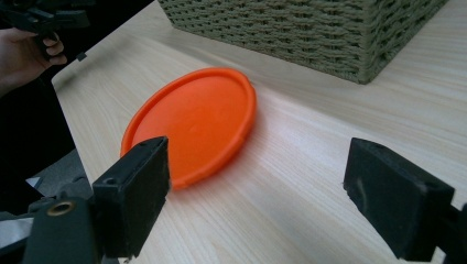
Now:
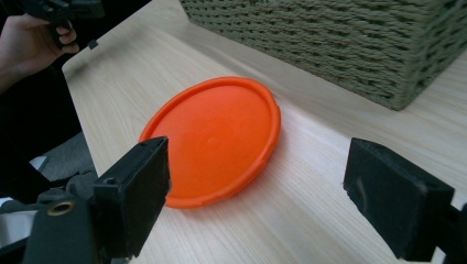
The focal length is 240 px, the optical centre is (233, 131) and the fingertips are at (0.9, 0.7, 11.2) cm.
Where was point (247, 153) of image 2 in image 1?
[226, 135]
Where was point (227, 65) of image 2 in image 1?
[208, 61]
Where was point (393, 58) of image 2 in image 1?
[352, 32]
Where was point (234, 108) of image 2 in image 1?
[214, 96]
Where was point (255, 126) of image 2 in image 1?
[234, 109]
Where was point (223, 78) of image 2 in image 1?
[202, 70]
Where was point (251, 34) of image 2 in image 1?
[229, 30]
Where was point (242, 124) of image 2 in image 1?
[222, 110]
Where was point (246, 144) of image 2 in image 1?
[225, 127]
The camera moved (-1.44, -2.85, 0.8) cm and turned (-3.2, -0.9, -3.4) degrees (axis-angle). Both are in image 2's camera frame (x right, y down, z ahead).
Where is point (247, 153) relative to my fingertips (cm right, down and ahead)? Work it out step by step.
Match in image 1: (226, 135)
Lens distortion: small
Corrected for the turn = (226, 135) rotated by (3.2, 0.9, 3.4) degrees = (230, 121)
Parallax in y = 121 - 153 = -32 px
Pixels from centre = 121 - 131 = -10 px
Depth = (focal length × move down - pixels from centre × move ahead) / parallax = (240 × (-2.85) - (-10) × 0.8) / (-32) = (-684 - (-8)) / (-32) = -676 / (-32) = 21.1 cm
Right of the camera = (x - centre x) × depth / focal length = (247 - 233) × 21.1 / 240 = 1.2 cm
Down from the camera = (y - centre y) × depth / focal length = (153 - 131) × 21.1 / 240 = 1.9 cm
Offset = (right, down, depth) - fingertips = (1.2, 1.9, 21.1) - (0.9, 0.7, 11.2) = (0.3, 1.2, 9.9) cm
Between the fingers? no
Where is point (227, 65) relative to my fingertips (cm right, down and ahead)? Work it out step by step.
Match in image 1: (208, 61)
Lens distortion: small
Corrected for the turn = (208, 61) rotated by (3.2, 0.9, 3.4) degrees = (216, 45)
Parallax in y = 45 - 65 = -20 px
Pixels from centre = 45 - 131 = -86 px
Depth = (focal length × move down - pixels from centre × move ahead) / parallax = (240 × (-2.85) - (-86) × 0.8) / (-20) = (-684 - (-68.8)) / (-20) = -615.2 / (-20) = 30.8 cm
Right of the camera = (x - centre x) × depth / focal length = (227 - 233) × 30.8 / 240 = -0.8 cm
Down from the camera = (y - centre y) × depth / focal length = (65 - 131) × 30.8 / 240 = -8.5 cm
Offset = (right, down, depth) - fingertips = (-0.8, -8.5, 30.8) - (0.9, 0.7, 11.2) = (-1.7, -9.2, 19.6) cm
Between the fingers? no
